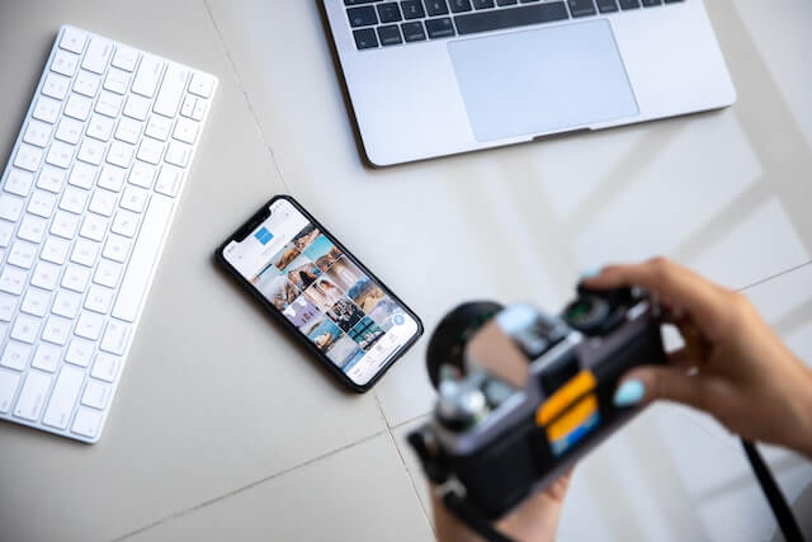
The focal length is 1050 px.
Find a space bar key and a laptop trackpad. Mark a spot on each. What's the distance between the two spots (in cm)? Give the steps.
Space bar key: pixel (144, 258), depth: about 73.0 cm
Laptop trackpad: pixel (542, 79), depth: about 82.0 cm
Gap across the image: about 32.2 cm
Depth gap = 82.0 - 73.0 = 9.0 cm
Distance = sqrt(gap across the image^2 + depth gap^2) = sqrt(32.2^2 + 9.0^2) = 33.4 cm
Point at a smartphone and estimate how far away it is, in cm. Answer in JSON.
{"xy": [320, 292], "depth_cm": 74.9}
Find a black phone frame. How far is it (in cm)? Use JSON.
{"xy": [286, 321], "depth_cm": 73.4}
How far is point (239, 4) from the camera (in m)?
0.79
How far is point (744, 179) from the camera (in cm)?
85.6
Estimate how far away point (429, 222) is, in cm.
79.3
